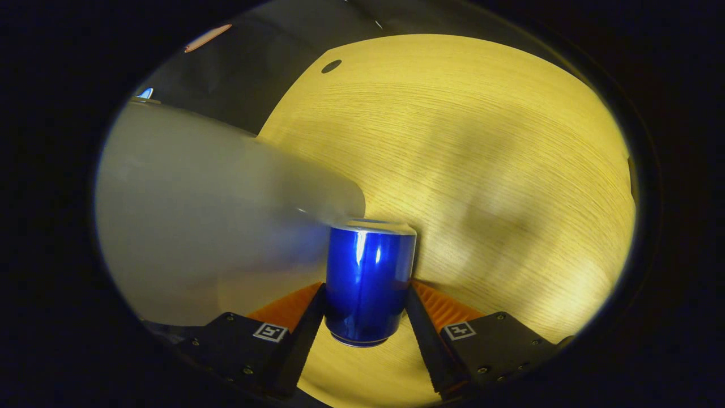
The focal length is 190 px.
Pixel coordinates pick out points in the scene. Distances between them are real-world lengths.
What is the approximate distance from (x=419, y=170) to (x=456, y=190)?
4.1cm

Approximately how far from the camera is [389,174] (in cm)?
18.2

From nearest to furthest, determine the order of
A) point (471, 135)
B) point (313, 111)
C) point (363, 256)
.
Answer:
point (363, 256) < point (471, 135) < point (313, 111)

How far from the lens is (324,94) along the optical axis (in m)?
0.251

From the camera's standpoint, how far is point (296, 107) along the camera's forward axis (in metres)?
0.289

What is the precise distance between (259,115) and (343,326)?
45.6cm

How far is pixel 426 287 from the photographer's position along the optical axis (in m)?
0.129

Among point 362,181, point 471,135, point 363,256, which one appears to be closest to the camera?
point 363,256

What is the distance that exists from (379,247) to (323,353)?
0.843 ft

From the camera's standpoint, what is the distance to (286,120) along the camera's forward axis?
11.75 inches

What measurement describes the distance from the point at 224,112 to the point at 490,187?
452 millimetres

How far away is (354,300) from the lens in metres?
0.115

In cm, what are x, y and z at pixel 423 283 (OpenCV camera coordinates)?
(6.0, 6.3, 15.5)

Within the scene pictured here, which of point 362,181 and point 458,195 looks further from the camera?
point 362,181

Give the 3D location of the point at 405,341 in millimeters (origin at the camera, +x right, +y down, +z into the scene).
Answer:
(54, 156, 168)

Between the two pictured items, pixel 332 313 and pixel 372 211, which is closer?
pixel 332 313

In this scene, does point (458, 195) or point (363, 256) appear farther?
point (458, 195)

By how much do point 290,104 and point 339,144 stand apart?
0.739 feet

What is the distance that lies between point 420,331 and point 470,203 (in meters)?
0.122

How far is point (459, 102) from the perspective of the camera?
0.140 m

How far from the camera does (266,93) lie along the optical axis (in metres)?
0.280

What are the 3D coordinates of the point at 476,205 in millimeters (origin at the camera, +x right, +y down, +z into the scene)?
(101, -16, 137)

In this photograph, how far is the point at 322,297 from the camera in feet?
0.428
